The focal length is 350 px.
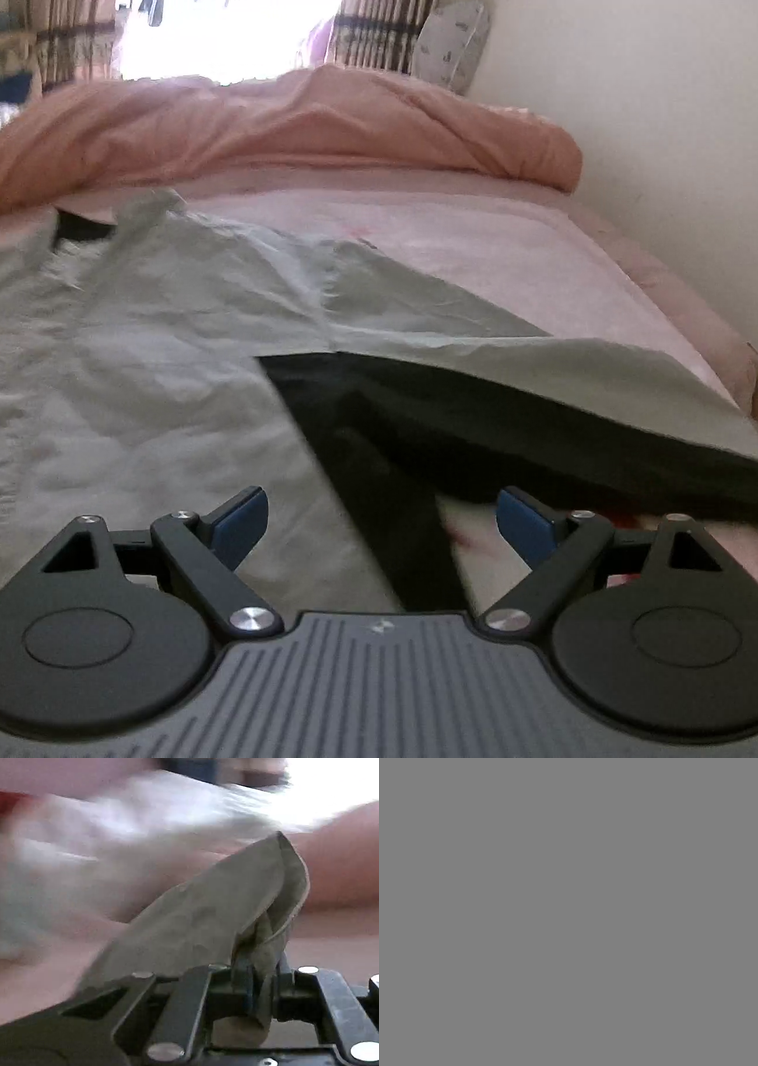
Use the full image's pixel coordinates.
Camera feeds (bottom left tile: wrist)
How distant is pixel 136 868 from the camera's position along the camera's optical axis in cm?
69.3

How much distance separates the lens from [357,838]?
56.0 cm

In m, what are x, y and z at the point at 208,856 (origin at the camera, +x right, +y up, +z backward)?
(0.038, 0.110, -0.692)

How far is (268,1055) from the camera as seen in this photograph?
2.46 inches

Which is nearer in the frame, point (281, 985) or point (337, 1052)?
point (337, 1052)

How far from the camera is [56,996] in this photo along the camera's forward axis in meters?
0.480

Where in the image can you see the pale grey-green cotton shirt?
(213,908)

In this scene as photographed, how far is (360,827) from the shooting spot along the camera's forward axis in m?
0.566

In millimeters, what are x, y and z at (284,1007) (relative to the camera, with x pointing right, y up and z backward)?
(27, -29, -98)

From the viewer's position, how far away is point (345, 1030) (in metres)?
0.065

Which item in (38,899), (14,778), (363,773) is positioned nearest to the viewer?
(38,899)

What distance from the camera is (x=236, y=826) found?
76.6 cm

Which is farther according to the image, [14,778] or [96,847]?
[14,778]

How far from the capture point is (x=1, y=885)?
64.2cm

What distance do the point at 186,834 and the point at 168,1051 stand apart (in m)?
0.690

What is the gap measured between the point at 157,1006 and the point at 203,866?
607 millimetres

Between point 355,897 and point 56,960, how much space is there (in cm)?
53.9

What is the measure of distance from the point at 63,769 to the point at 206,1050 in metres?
1.532
